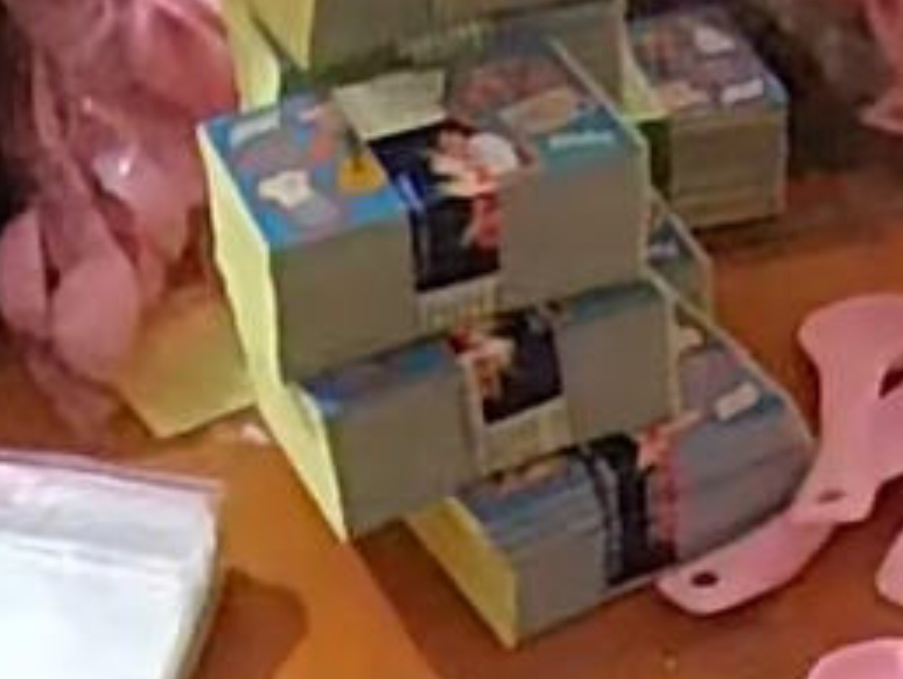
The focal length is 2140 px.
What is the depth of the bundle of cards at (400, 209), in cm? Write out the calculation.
Opposite edges: (215, 266), (641, 138)
Actual size: about 10.7 cm
Apparent size = sqrt((641 - 215)^2 + (266 - 138)^2) = 445 px
Distance = focal length * actual size / apparent size = 2140 * 10.7 / 445 = 51.5 cm
